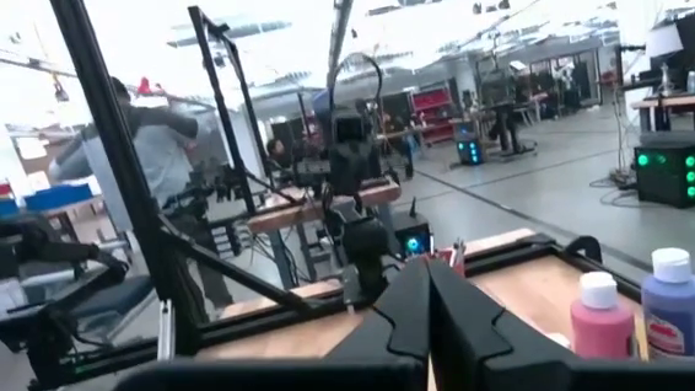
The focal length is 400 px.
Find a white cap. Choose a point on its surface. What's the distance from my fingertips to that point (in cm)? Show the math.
Where the fingertips would meet: at (429, 276), depth: about 10.9 cm
White cap: at (672, 271), depth: about 34.2 cm
Forward = object depth - fingertip depth = 34.2 - 10.9 = 23.3 cm
Right of the fingertips: about 23.3 cm
Down from the fingertips: about 3.5 cm
Distance = sqrt(forward^2 + right^2 + down^2) = sqrt(23.3^2 + 23.3^2 + 3.5^2) = 33.1 cm
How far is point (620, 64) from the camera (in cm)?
403.6
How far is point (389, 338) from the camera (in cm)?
6.4
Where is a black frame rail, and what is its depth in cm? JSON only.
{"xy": [62, 370], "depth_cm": 72.2}
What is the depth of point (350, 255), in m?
0.746
